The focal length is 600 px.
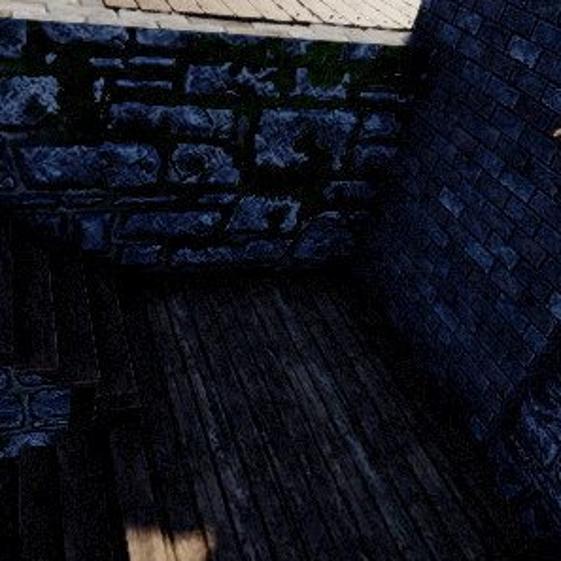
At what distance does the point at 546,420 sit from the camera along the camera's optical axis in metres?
5.56

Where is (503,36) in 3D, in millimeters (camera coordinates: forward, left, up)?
(5368, -1860, 2105)

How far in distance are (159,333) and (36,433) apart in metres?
3.01

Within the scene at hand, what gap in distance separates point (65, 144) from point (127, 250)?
1.48m

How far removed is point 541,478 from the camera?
5.68 metres

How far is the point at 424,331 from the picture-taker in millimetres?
6655

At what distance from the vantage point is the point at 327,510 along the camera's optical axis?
5242 mm

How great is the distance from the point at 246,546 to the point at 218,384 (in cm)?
150

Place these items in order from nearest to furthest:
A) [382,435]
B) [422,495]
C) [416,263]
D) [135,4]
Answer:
[135,4] → [422,495] → [382,435] → [416,263]

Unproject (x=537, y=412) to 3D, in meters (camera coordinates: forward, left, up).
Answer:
(5.64, -2.04, -1.04)

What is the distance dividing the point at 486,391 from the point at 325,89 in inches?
123

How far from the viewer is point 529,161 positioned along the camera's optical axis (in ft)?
17.3

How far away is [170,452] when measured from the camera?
519 cm

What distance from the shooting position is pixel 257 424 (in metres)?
5.68

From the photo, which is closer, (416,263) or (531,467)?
(531,467)

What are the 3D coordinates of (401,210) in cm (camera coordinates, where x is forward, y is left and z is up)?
(681, -125, 79)

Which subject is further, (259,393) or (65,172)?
(259,393)

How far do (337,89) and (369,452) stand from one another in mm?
3380

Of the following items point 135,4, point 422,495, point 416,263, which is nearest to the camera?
point 135,4

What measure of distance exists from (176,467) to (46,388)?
305cm

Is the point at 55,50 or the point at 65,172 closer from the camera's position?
the point at 55,50

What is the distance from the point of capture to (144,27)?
4.81 meters

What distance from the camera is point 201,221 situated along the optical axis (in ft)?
21.2
